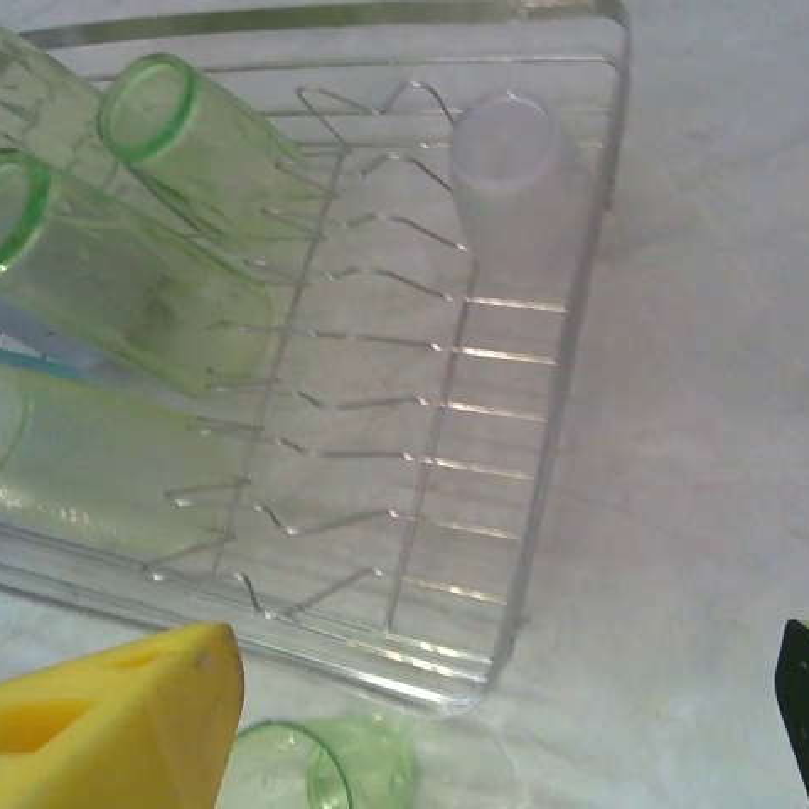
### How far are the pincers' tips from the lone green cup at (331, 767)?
The Euclidean distance from the gripper fingertips to the lone green cup at (331, 767) is 0.211 m.

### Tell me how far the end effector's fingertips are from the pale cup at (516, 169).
Distance from the fingertips to the pale cup at (516, 169): 0.238 m.

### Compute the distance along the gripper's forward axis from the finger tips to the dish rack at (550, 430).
Ignoring sideways offset, the dish rack at (550, 430) is ahead of the fingertips along the approach axis by 0.242 m.

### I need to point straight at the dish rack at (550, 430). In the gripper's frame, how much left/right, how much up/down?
The in-plane displacement from the gripper axis to the dish rack at (550, 430) amounts to 0.024 m right and 0.094 m down.

